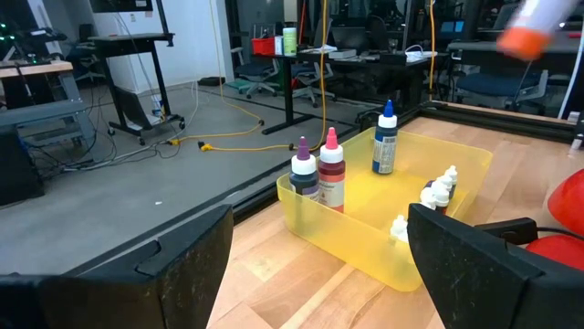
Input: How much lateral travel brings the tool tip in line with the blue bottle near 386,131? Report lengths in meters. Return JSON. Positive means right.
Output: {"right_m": 0.132}
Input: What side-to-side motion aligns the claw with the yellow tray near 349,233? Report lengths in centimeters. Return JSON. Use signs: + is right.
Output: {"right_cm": 4.6}
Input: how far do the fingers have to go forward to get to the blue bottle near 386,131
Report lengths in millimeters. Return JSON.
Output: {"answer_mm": 358}
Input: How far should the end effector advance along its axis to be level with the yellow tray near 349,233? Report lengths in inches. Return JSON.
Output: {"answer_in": 6.5}
